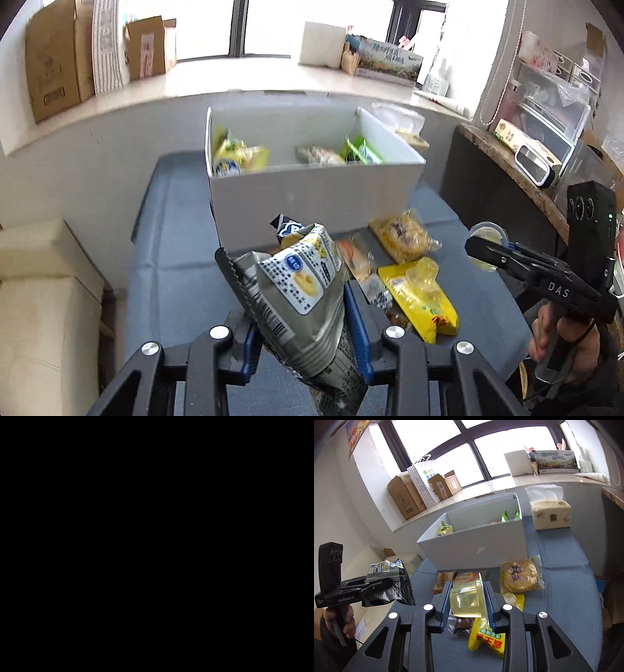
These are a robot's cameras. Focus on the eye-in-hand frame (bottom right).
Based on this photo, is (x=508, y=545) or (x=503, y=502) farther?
(x=503, y=502)

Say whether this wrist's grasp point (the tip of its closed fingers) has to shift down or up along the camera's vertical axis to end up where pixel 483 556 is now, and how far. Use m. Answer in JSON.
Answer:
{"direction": "up", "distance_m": 0.031}

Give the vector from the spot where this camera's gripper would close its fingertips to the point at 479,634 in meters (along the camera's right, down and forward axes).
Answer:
(0.019, 0.090, 0.028)

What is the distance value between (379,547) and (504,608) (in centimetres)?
155.2

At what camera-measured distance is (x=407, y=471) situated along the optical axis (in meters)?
0.705

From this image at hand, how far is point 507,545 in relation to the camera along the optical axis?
242 millimetres

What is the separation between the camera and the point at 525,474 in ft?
1.927

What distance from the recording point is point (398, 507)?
2.906ft

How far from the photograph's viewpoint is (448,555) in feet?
1.048

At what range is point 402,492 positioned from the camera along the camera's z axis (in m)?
0.765

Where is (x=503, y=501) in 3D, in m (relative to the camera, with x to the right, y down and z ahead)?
(0.124, -0.176, 0.365)

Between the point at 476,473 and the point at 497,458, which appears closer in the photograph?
the point at 497,458

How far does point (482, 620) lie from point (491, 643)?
4.6cm

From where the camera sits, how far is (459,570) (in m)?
0.346

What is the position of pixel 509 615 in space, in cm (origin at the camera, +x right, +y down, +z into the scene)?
(2.8, 4.0, 6.7)

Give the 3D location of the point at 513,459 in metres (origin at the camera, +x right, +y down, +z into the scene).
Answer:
(0.301, -0.606, 0.540)

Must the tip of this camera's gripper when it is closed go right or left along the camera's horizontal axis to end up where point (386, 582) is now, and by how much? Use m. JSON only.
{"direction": "left", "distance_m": 0.146}

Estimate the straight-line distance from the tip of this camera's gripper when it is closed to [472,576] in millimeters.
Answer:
153

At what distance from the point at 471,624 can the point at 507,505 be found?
0.366m

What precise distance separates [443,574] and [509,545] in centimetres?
19.5

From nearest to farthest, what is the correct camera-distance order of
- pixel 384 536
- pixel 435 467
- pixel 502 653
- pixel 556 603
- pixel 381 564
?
pixel 502 653 → pixel 556 603 → pixel 381 564 → pixel 435 467 → pixel 384 536

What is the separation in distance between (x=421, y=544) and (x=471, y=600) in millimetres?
274

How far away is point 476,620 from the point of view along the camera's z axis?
192mm

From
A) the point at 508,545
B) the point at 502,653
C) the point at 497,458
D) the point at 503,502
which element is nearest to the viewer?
the point at 502,653

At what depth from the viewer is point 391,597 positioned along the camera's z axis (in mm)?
178

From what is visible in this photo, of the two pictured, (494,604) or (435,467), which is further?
(435,467)

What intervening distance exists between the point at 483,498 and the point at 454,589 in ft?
1.483
